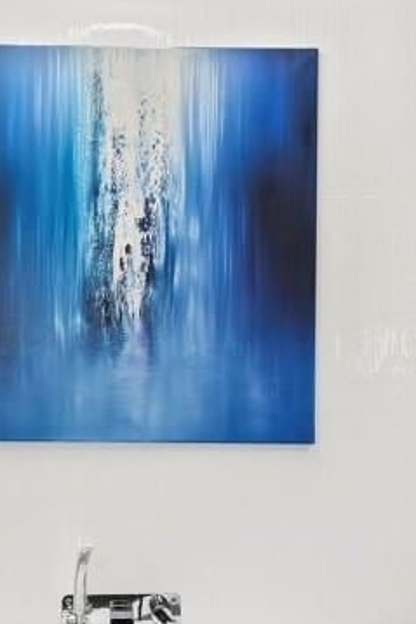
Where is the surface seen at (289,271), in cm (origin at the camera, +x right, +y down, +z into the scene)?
(23, -11, 310)

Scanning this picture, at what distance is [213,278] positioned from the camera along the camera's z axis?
3084mm

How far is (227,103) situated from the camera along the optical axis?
3.15 m

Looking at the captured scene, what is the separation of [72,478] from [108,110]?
1055mm

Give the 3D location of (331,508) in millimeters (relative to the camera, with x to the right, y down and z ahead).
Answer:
(359, 566, 3064)

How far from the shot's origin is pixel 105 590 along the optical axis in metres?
2.98

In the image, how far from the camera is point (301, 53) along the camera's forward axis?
3182 mm

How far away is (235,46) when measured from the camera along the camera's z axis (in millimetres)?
3195

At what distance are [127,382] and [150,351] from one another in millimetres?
110

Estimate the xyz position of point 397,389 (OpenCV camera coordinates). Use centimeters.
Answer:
(55, 23, 312)

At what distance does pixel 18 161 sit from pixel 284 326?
2.93ft

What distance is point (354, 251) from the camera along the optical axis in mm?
3150

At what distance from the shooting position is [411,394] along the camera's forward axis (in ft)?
10.2

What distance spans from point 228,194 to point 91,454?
33.1 inches

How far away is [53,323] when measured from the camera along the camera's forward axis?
9.92 feet

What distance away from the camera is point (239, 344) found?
3.06 m

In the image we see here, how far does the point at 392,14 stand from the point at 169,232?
2.94 ft

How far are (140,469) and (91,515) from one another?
0.63 ft
